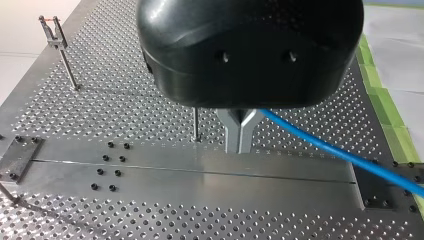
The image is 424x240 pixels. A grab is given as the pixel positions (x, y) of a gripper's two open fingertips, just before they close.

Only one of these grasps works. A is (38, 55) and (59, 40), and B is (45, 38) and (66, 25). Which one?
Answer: B

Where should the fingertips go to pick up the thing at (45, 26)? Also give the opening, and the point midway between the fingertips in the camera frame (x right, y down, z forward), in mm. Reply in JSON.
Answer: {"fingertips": [[38, 33], [69, 30]], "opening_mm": 57, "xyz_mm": [-305, -185, 577]}

